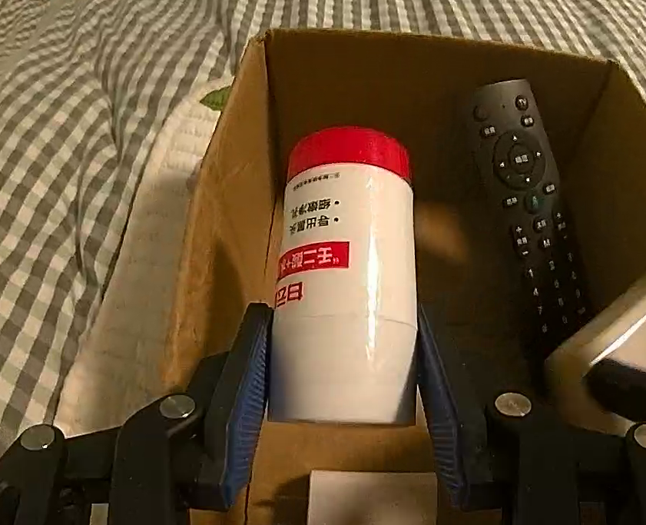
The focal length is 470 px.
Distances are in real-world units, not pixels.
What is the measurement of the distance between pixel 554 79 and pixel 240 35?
25.7 cm

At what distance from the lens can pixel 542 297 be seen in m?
0.198

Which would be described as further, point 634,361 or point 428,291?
point 428,291

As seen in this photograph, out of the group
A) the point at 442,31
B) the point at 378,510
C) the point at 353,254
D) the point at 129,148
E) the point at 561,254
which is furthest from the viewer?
the point at 442,31

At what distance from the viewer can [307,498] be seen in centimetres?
18.9

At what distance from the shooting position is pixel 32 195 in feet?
0.804

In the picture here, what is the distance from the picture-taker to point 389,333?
3.91 inches

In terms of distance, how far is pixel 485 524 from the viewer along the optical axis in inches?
6.78

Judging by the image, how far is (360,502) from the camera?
17.4cm

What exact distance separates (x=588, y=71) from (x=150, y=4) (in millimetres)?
421

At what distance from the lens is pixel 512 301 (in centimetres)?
23.1

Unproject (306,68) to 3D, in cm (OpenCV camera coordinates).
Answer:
(-0.8, -9.0, 20.8)

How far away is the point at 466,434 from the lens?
75mm

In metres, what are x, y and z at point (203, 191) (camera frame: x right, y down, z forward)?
(-0.038, -0.022, 0.145)

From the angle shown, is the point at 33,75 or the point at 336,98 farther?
the point at 33,75

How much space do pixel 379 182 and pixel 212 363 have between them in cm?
5.7

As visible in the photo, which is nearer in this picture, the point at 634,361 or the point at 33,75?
the point at 634,361

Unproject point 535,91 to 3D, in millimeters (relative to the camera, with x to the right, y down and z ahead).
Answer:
(105, -82, 204)

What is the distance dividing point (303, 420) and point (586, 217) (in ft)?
0.654

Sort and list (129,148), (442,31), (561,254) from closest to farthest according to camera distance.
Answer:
1. (561,254)
2. (129,148)
3. (442,31)

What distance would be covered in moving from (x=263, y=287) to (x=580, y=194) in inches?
6.91

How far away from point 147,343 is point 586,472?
0.199m

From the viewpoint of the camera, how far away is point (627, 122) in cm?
18.1
